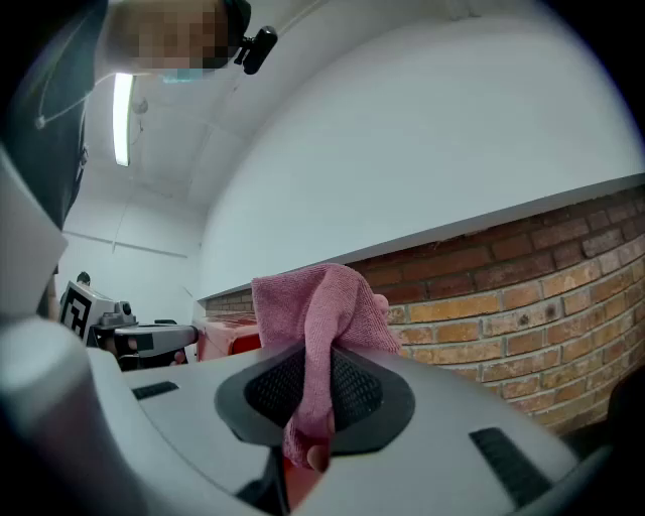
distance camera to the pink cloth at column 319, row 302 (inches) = 4
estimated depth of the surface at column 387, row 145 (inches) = 12
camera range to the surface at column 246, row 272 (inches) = 27
